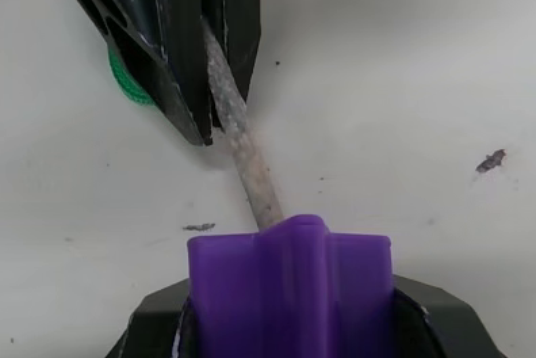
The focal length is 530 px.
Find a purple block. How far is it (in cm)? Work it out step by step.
Pixel: (293, 299)
Endpoints: (197, 326), (391, 316)
Size in the image = sqrt((391 - 197)^2 + (326 - 316)^2) = 194 px
Physical size: about 2.9 cm
Distance = focal length * physical size / size in the image = 530 * 2.9 / 194 = 7.9 cm
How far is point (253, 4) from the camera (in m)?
0.093
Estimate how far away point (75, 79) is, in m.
0.119
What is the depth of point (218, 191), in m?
0.114
